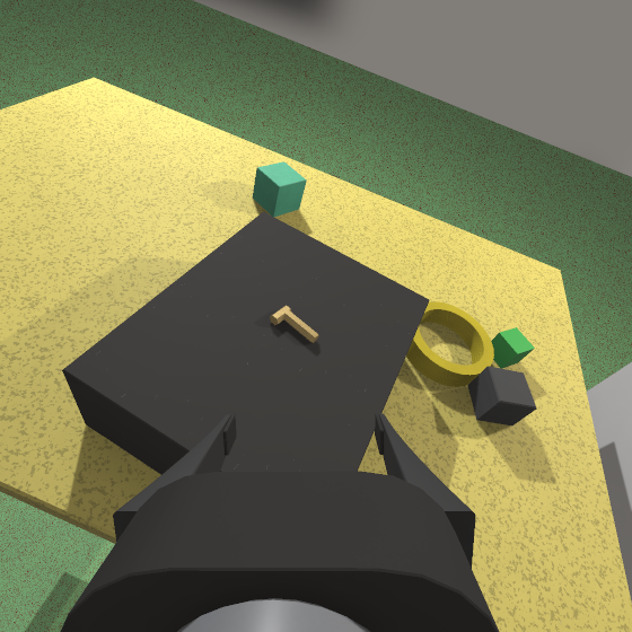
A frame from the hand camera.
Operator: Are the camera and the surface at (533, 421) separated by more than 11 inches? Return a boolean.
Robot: True
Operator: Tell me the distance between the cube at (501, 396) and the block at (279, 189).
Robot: 14 inches.
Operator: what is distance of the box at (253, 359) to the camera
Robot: 11 inches.
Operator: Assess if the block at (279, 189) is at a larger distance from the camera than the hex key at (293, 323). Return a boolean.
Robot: True
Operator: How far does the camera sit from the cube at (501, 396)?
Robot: 14 inches.
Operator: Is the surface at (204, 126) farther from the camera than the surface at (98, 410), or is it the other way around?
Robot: The surface at (204, 126).
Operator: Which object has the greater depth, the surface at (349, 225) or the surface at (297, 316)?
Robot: The surface at (349, 225).
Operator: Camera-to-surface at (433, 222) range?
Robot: 24 inches.
